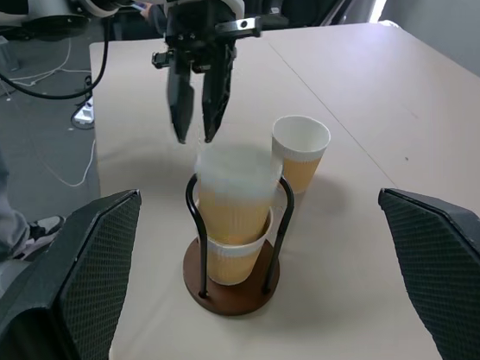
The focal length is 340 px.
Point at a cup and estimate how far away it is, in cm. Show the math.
Position in the image: (300, 138)
Edge pixels: (272, 141), (319, 163)
Apparent size = sqrt((319 - 272)^2 + (163 - 141)^2) = 52 px
Physical size: about 6.2 cm
Distance = focal length * physical size / apparent size = 340 * 6.2 / 52 = 40.5 cm
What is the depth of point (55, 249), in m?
0.068
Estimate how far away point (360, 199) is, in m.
0.456
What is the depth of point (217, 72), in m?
0.280
